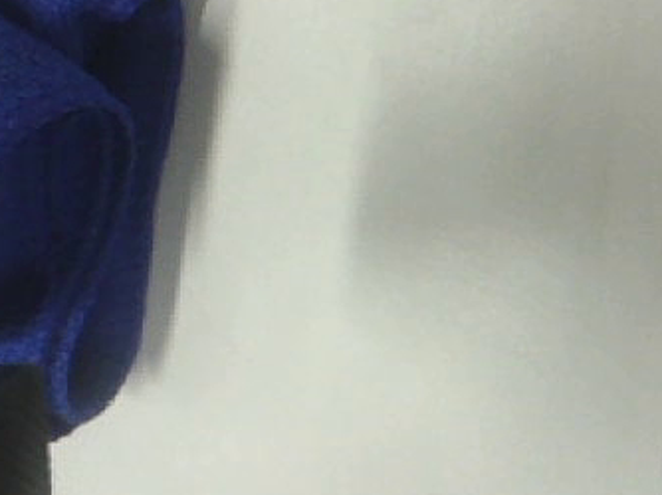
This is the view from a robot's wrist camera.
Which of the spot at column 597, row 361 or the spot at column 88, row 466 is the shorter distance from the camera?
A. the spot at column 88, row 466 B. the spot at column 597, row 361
B. the spot at column 597, row 361
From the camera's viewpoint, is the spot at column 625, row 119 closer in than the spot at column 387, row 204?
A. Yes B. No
A. Yes
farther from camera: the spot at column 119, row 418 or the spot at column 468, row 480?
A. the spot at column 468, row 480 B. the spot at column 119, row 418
B. the spot at column 119, row 418
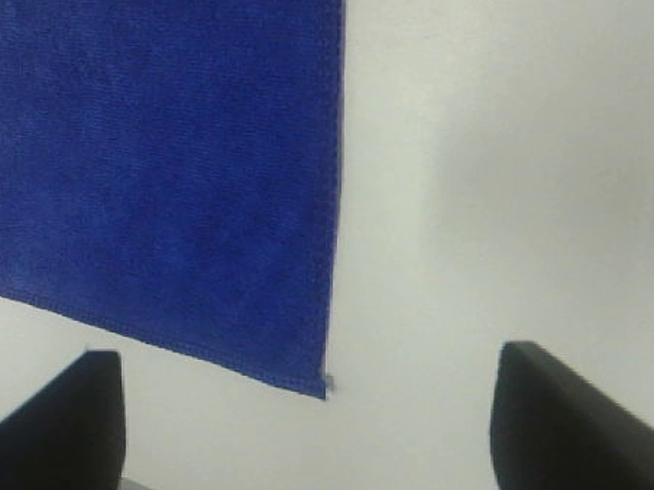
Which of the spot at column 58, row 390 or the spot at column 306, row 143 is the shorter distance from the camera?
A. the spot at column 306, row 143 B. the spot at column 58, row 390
B. the spot at column 58, row 390
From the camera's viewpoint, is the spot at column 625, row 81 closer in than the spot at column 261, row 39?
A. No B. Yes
B. Yes
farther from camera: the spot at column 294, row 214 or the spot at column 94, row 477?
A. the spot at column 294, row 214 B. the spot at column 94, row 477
A. the spot at column 294, row 214
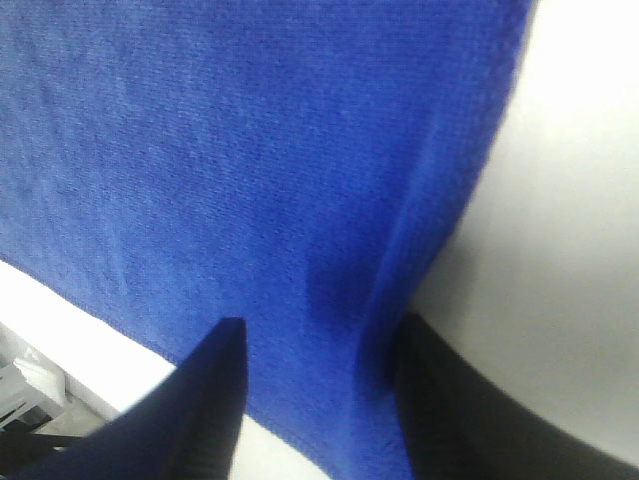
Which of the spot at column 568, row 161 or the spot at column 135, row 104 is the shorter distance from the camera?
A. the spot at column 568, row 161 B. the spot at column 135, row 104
A. the spot at column 568, row 161
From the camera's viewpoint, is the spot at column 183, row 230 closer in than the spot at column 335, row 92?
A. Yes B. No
B. No
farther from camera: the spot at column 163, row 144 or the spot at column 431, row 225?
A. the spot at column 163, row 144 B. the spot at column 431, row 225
A. the spot at column 163, row 144
